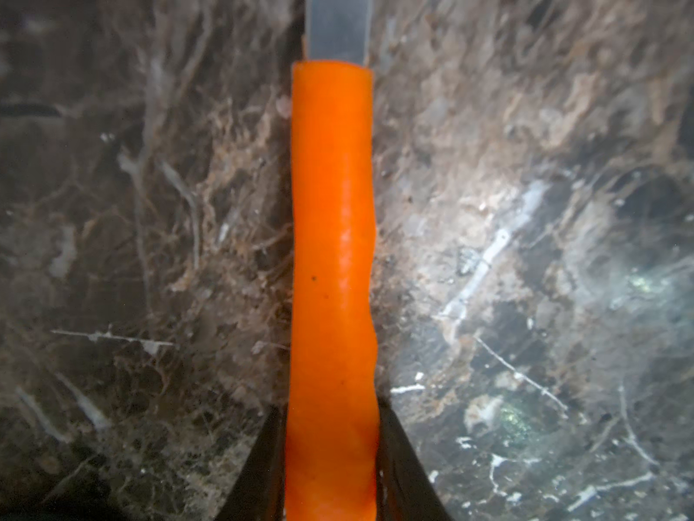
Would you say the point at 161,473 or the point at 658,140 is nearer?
the point at 658,140

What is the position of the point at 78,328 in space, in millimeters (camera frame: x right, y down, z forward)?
(-78, 18, 80)

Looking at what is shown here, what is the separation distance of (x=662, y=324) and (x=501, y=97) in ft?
0.262

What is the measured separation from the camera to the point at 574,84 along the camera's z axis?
0.067 metres

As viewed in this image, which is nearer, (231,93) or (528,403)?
(231,93)

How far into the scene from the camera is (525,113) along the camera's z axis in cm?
6.8

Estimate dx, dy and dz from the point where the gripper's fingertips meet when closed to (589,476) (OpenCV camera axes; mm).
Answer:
(93, 23, 16)

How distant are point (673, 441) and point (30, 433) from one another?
219 millimetres

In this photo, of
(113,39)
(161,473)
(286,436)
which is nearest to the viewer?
(113,39)

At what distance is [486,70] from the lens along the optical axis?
0.212 ft

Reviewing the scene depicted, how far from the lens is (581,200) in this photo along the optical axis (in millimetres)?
76

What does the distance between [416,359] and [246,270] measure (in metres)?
0.056

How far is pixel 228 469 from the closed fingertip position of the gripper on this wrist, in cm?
4.2

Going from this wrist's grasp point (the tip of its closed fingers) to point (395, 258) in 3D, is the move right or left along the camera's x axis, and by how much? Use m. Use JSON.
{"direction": "right", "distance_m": 0.018}

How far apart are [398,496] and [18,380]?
116mm

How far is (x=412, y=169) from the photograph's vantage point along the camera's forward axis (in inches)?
2.77

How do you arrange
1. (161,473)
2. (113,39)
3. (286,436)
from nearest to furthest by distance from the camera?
(113,39), (286,436), (161,473)

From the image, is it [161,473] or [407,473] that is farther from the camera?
[161,473]

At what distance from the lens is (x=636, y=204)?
0.252ft

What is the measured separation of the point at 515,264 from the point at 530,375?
0.037 metres

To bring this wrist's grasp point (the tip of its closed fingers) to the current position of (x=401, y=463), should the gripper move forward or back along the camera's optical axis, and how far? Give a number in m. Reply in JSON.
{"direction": "back", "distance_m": 0.026}

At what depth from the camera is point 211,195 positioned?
0.227ft

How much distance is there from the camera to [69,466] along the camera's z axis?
97 mm

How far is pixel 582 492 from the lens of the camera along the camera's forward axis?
113 mm

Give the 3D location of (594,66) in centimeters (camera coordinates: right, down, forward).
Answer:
(5.3, -3.9, 6.6)

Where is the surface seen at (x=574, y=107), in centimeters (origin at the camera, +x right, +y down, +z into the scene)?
(5.1, -3.2, 6.8)

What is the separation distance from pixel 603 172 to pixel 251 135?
0.084 m
